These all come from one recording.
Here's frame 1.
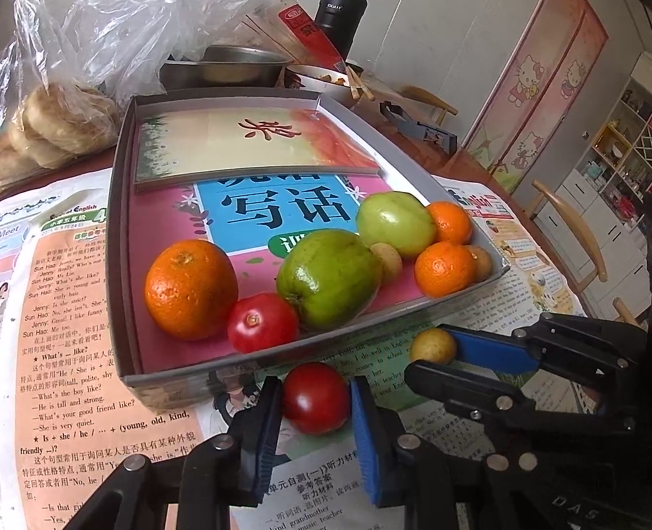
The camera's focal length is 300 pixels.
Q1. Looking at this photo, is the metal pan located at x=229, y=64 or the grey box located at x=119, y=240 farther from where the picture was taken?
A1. The metal pan.

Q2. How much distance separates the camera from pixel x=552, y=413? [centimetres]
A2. 7.6 cm.

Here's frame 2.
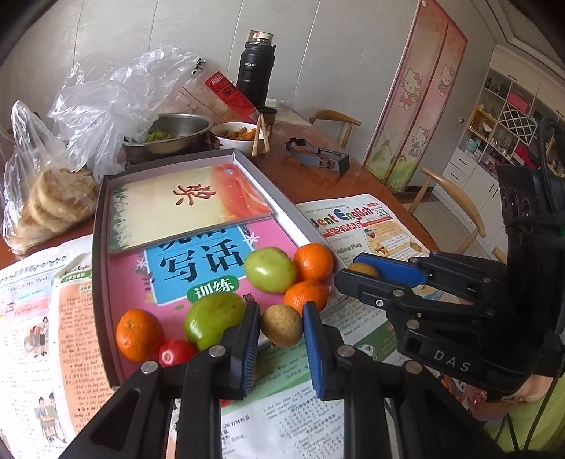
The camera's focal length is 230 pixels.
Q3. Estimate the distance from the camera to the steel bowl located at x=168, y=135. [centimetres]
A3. 39.7 cm.

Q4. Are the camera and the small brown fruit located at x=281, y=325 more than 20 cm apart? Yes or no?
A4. No.

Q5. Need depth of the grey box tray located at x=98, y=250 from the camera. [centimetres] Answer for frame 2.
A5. 17.4 cm.

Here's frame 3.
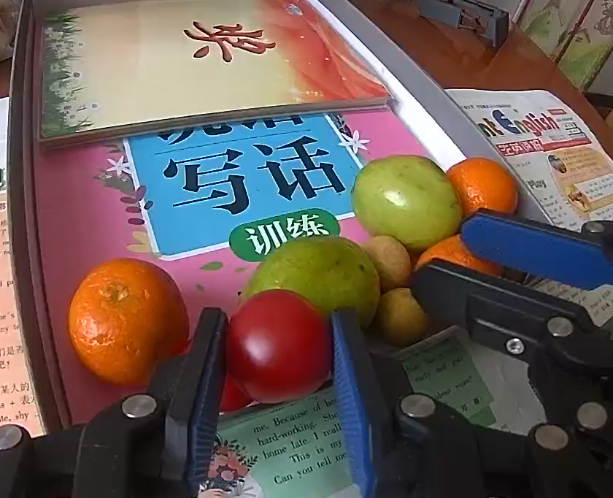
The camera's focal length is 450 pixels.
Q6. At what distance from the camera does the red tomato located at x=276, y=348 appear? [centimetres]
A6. 10.9 cm.

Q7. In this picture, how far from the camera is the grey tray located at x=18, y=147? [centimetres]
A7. 16.0 cm.

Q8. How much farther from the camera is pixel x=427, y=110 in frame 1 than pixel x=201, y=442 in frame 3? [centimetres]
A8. 116.2 cm.

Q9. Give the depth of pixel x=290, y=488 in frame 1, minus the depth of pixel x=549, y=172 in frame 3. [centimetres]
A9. -20.4 cm.

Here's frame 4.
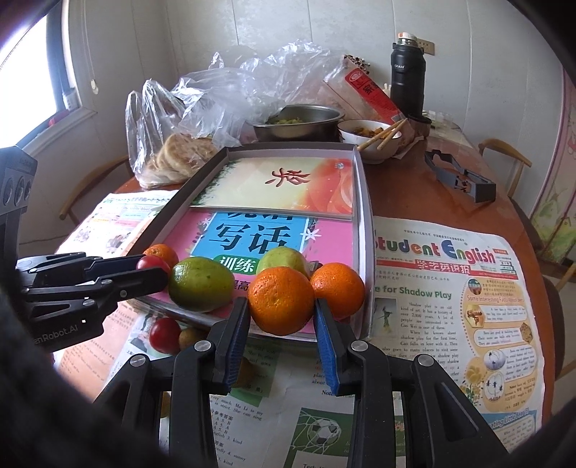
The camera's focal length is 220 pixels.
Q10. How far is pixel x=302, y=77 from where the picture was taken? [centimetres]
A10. 35.1 cm.

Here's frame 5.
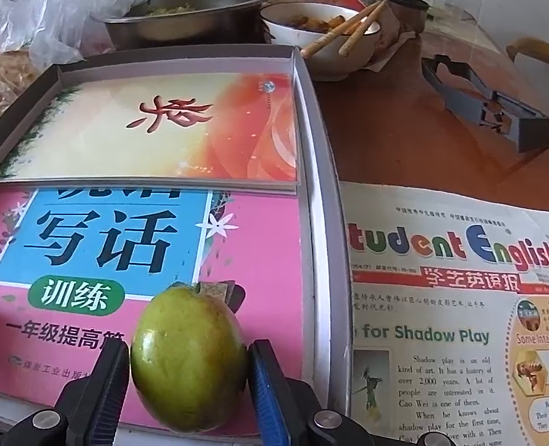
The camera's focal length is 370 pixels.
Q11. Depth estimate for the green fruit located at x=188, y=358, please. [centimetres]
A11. 9.9 cm.

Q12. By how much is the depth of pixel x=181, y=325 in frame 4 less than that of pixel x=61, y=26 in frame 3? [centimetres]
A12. 7.4 cm.

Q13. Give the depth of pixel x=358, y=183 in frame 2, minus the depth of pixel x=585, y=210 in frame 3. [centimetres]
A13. 16.8 cm.

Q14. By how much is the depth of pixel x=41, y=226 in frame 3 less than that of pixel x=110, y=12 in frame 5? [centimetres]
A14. 10.2 cm.

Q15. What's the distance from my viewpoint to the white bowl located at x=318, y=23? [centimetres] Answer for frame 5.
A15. 35.2 cm.

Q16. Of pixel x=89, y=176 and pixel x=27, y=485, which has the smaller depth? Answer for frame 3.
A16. Pixel x=27, y=485.

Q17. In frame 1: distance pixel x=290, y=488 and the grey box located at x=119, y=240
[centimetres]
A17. 14.1 cm.

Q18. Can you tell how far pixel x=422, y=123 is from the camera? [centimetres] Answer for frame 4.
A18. 41.2 cm.

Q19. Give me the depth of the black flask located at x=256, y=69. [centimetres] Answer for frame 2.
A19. 52.9 cm.

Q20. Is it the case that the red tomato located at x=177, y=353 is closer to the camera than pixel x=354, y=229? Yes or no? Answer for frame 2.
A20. Yes.

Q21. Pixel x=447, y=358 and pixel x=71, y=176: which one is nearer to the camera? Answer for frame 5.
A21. Pixel x=447, y=358.

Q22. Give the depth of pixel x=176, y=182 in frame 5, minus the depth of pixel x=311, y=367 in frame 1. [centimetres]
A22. 8.7 cm.

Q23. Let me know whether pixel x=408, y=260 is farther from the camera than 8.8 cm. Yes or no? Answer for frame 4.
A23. Yes.

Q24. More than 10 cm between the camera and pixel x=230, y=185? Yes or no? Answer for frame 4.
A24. Yes.

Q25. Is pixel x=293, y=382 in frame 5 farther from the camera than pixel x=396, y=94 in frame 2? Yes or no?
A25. No.

